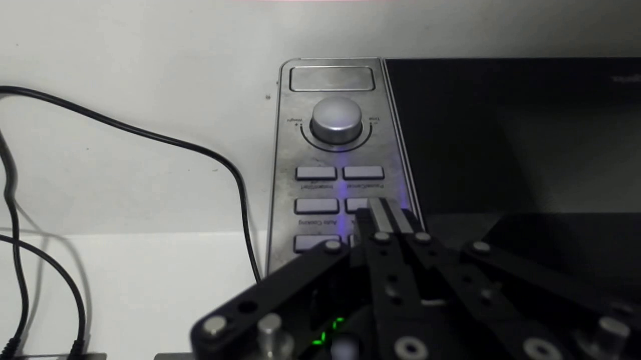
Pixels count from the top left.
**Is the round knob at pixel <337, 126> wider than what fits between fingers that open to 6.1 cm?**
No.

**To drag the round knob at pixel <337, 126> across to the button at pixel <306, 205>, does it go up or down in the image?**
Down.

